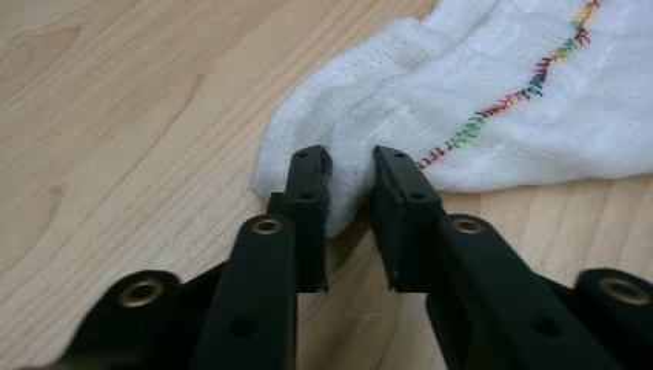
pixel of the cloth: x=499, y=93
